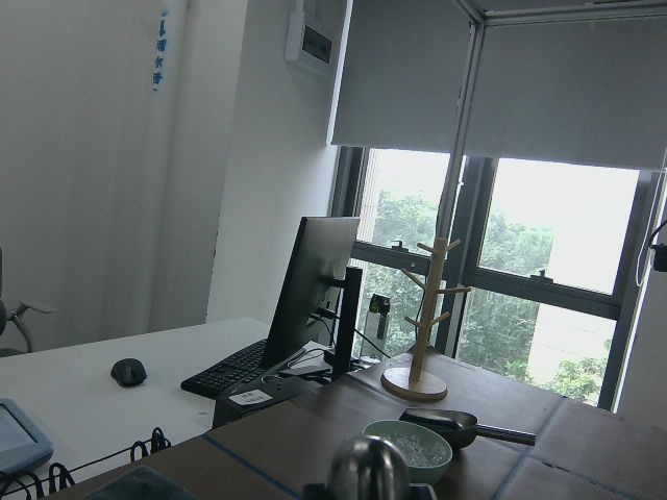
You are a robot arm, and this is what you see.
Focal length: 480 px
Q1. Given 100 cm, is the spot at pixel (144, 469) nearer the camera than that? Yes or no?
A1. yes

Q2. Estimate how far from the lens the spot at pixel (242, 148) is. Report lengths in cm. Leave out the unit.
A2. 240.8

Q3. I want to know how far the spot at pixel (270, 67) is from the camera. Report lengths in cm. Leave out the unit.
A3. 245.3

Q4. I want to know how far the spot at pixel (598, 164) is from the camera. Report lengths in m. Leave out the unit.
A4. 2.266

